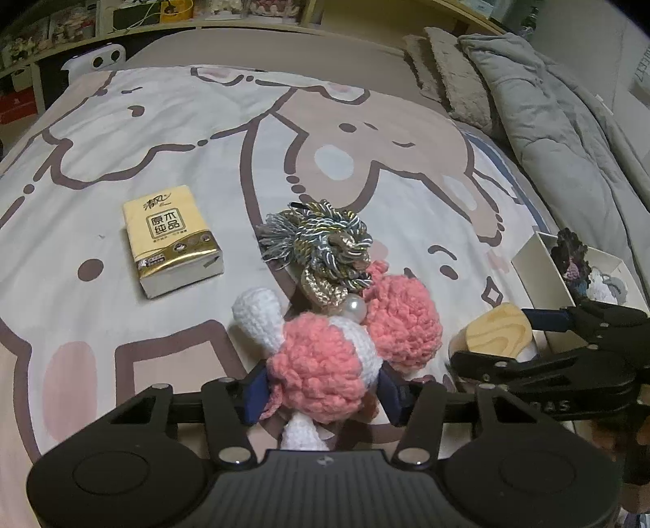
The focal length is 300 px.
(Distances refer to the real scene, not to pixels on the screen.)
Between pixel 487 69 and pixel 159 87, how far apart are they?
2.431ft

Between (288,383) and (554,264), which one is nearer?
(288,383)

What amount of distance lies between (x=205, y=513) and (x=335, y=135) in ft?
1.232

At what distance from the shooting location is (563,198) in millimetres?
432

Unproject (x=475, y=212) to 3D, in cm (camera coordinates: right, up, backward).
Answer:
(18.3, 10.0, -32.3)

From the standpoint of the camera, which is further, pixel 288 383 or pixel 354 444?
pixel 354 444

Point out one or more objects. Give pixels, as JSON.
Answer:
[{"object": "gold-grey braided cord knot", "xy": [325, 248]}]

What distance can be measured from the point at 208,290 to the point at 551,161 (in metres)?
0.673

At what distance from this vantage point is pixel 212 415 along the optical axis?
0.254ft

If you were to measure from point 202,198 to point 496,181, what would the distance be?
0.403m

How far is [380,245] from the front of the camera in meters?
0.249

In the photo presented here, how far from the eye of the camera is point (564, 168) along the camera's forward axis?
17.10 inches

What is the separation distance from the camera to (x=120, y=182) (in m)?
0.207

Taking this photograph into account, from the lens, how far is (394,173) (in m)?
0.320

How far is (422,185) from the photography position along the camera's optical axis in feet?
1.054

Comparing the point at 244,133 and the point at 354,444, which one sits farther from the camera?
the point at 244,133

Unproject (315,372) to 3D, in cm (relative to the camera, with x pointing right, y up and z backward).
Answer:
(-0.3, -3.2, -12.5)

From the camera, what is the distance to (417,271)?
0.799 feet
